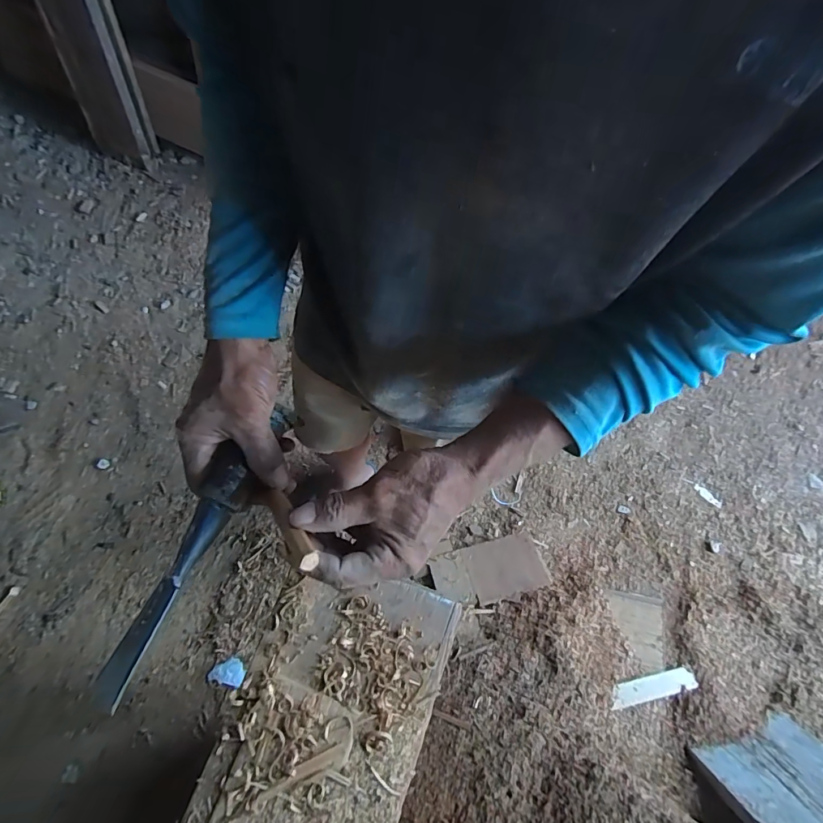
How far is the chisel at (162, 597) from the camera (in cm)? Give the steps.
Opposite edges: (241, 452), (102, 710)
Actual size ≈ 22.2 cm
Size in pixels = √((241 − 102)² + (710 − 452)²) = 293 px
Focal length ≈ 440 px
Distance = focal length × actual size ÷ size in pixels = 440 × 22.2 ÷ 293 = 33.3 cm
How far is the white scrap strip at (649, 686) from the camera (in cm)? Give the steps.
Opposite edges: (611, 699), (694, 676)
Actual size ≈ 19.6 cm
Size in pixels = √((694 − 611)² + (699 − 676)²) = 86 px
Distance = focal length × actual size ÷ size in pixels = 440 × 19.6 ÷ 86 = 100.3 cm
